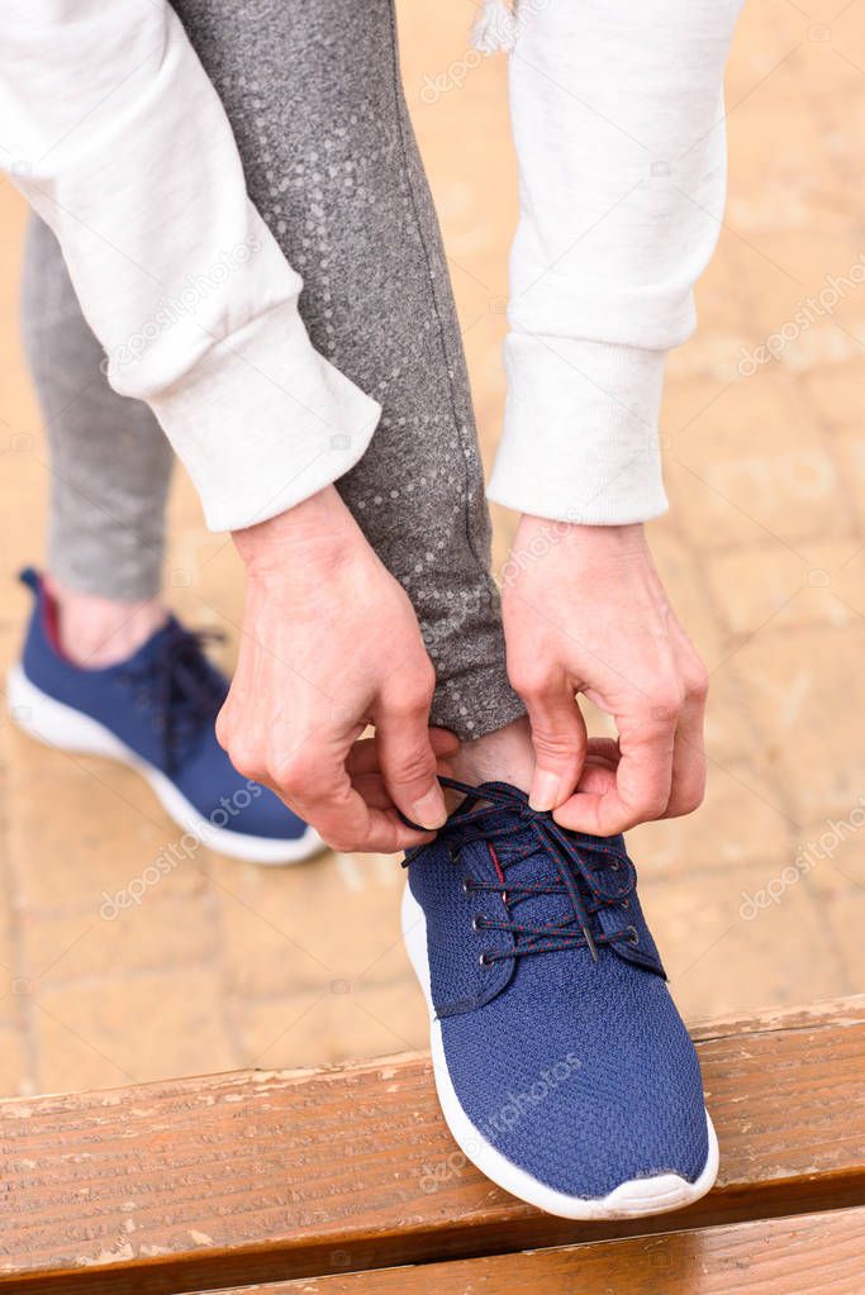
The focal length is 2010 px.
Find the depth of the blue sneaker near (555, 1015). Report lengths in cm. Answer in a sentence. The distance from the camera to the blue sneaker near (555, 1015) is 73.4 cm.
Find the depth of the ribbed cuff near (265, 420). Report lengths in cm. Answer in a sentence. The distance from the camera to the ribbed cuff near (265, 420) is 70.3 cm.
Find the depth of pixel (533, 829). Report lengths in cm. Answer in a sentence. The distance from the camera to pixel (533, 829) is 77.5 cm.
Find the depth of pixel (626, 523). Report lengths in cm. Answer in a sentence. The distance from the camera to pixel (626, 523) is 73.1 cm.
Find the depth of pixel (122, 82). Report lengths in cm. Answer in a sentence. The distance from the camera to pixel (122, 82) is 67.8 cm.
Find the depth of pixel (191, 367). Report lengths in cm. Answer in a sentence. The distance from the camera to pixel (191, 367) is 69.4 cm.
